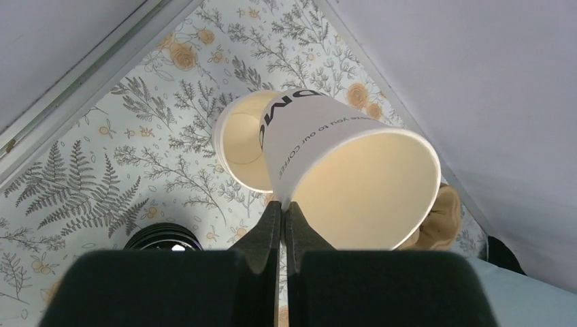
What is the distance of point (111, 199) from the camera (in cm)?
33.4

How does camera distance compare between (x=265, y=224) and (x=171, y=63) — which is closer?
(x=265, y=224)

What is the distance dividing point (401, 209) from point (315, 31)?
0.327 metres

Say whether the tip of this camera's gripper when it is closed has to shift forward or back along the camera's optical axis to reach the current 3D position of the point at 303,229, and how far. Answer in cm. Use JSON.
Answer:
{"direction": "back", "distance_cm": 4.6}

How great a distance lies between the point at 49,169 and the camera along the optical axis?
0.308 m

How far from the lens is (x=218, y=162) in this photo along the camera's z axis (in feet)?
1.244

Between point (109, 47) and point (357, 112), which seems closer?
point (357, 112)

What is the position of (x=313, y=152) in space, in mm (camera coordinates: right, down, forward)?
(10, -6, 125)

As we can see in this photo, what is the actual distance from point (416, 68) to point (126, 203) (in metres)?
0.421

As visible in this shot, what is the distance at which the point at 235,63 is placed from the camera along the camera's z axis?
1.228 ft

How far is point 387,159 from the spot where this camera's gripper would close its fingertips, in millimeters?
69

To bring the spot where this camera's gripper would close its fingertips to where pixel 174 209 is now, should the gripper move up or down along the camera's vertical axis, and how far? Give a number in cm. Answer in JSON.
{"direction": "down", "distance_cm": 3.5}

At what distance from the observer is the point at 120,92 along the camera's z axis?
0.327 meters

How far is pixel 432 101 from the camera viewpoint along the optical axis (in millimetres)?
447

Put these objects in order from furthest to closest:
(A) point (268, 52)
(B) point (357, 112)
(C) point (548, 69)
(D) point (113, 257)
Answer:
(A) point (268, 52) > (C) point (548, 69) > (B) point (357, 112) > (D) point (113, 257)

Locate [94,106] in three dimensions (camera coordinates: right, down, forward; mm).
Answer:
(-215, -66, 318)

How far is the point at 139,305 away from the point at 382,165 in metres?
0.165

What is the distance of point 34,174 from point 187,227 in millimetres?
168

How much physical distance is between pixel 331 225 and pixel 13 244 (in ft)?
1.111

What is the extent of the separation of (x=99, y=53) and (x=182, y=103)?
10.0 cm

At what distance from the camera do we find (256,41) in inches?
15.06

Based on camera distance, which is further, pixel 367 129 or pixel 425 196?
pixel 425 196

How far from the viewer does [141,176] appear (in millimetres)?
344

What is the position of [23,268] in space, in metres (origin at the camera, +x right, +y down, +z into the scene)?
(-0.283, 0.108, 0.308)

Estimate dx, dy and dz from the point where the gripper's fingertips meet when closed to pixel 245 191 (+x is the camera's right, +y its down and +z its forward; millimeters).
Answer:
(-59, 14, 250)

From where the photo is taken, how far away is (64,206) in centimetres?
31.7

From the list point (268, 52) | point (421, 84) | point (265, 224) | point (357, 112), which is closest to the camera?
point (265, 224)
